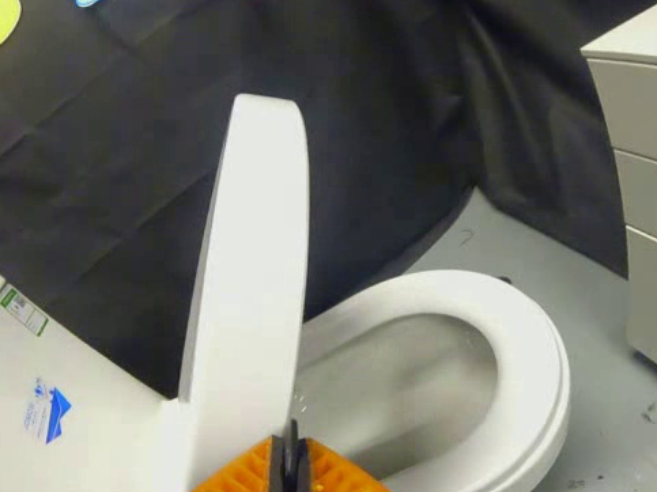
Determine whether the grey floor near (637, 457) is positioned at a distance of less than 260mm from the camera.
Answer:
No.
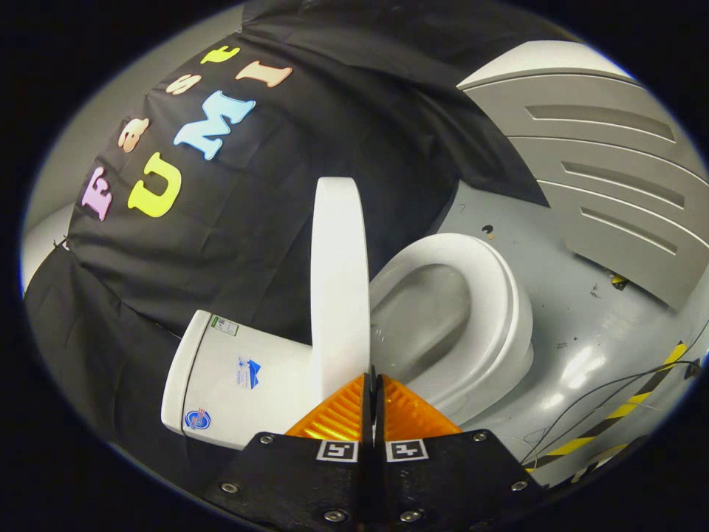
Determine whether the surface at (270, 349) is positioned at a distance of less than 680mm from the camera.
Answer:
Yes.
